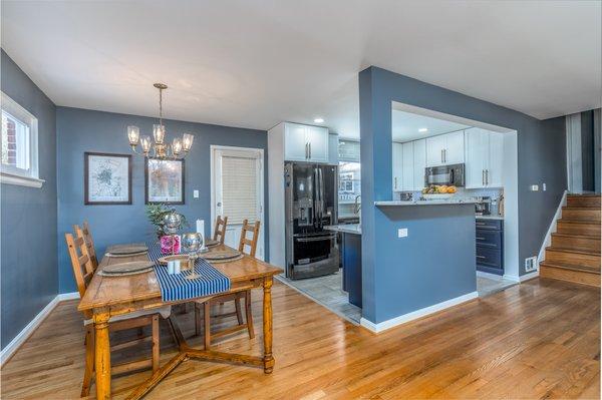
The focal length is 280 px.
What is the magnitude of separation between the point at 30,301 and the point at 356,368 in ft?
10.0

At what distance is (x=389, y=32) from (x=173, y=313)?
332 cm

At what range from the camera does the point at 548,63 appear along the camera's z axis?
2588mm

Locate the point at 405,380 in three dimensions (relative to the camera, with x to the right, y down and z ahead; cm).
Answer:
(71, 122, 192)

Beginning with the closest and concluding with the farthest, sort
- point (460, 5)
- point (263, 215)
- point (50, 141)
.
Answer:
point (460, 5)
point (50, 141)
point (263, 215)

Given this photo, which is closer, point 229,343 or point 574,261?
point 229,343

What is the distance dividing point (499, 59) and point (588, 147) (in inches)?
158

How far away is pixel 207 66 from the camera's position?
257 cm

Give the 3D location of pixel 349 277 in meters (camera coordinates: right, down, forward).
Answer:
(0.56, 0.88, 3.25)

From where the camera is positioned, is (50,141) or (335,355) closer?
(335,355)

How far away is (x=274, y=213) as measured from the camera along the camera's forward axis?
186 inches

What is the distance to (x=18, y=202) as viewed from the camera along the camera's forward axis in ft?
8.21

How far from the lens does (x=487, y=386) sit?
1.84 metres

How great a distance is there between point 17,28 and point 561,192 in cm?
706

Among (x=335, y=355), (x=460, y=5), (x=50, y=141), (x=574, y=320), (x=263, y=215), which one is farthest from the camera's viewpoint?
(x=263, y=215)

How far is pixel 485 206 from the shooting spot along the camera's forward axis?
4832 mm

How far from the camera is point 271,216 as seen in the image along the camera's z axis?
190 inches

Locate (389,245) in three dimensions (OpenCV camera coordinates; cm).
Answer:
(84, 43, 270)

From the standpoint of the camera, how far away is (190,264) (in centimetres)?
192

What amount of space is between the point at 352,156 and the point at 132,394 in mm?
4867

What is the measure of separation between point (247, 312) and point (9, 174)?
88.4 inches

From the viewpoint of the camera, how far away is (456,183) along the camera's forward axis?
4938 millimetres

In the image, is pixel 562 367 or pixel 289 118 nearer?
pixel 562 367
